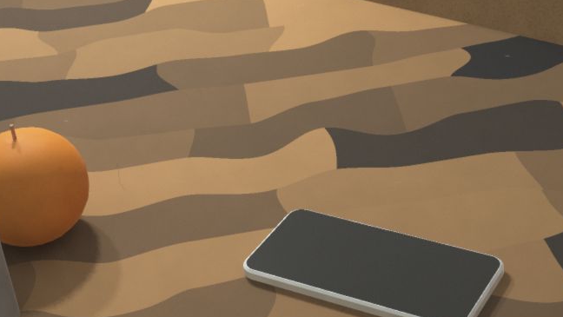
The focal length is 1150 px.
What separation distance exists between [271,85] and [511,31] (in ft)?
0.689

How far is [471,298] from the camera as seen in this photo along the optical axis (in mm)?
673

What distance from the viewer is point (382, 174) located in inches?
31.79

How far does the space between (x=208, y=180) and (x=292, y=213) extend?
3.40 inches

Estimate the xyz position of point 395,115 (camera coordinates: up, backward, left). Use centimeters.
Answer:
(3.2, -87.3, -8.7)

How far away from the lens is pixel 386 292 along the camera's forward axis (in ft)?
2.248

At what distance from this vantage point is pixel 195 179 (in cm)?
82.6

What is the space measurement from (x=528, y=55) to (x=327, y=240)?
0.296 meters

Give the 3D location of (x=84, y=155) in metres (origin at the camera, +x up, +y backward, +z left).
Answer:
(0.002, -0.869, 0.148)

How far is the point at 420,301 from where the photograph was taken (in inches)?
26.56

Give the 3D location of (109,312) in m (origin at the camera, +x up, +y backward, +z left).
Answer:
(-0.094, -0.709, 0.105)

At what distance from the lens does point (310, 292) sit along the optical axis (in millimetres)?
698

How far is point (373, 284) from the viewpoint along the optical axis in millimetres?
693

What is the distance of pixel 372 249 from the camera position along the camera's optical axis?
2.368 ft

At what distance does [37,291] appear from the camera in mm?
734
